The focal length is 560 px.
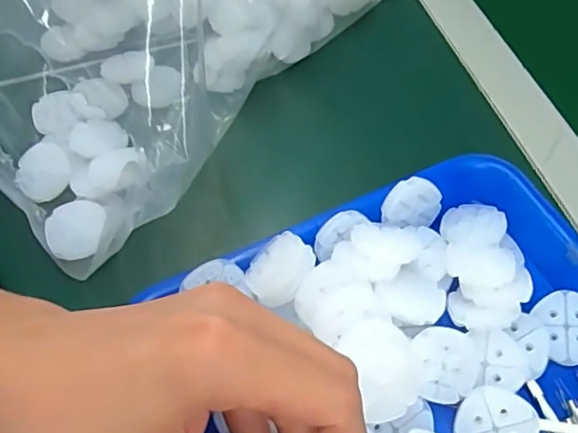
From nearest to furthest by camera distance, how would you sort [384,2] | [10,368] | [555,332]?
1. [10,368]
2. [555,332]
3. [384,2]

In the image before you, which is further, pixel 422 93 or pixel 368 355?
pixel 422 93

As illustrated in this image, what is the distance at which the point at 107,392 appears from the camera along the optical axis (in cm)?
16.7

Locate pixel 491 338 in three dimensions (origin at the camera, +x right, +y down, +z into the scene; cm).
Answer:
(10.0, 6.0, 26.9)

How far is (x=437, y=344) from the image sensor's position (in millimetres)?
262

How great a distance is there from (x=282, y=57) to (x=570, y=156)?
1.405 ft

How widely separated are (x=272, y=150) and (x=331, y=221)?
13.1cm

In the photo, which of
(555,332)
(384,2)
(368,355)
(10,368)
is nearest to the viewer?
(10,368)

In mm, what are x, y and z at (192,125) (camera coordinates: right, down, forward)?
(-65, -62, 381)

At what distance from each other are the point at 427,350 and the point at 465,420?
0.037 meters

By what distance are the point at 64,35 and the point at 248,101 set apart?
0.165 meters

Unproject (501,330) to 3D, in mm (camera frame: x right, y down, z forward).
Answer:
(105, 56, 270)

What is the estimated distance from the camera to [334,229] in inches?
11.77

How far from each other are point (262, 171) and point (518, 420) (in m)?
0.242

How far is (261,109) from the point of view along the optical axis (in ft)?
1.312

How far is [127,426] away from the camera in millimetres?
167

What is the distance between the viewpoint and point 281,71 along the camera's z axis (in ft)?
1.318

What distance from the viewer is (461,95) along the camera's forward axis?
442 millimetres

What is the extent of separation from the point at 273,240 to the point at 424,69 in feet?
0.730

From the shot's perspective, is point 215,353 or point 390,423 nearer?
point 215,353

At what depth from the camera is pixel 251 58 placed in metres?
0.388

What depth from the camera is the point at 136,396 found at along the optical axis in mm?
166
